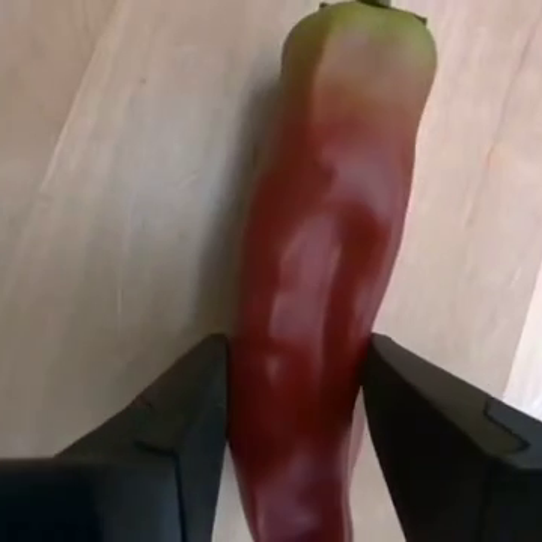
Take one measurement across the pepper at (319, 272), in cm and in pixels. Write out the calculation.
Real size ≈ 3.1 cm
Endpoints: (241, 259), (386, 284)
Size in pixels = √((386 − 241)² + (284 − 259)²) = 147 px
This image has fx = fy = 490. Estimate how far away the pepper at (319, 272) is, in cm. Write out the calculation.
Depth = focal length × real size ÷ size in pixels = 490 × 3.1 ÷ 147 = 10.3 cm
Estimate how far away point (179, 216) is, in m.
0.12
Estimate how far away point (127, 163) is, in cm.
12.0
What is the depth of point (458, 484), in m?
0.07
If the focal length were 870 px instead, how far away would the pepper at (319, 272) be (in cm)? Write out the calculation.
Depth = focal length × real size ÷ size in pixels = 870 × 3.1 ÷ 147 = 18.3 cm
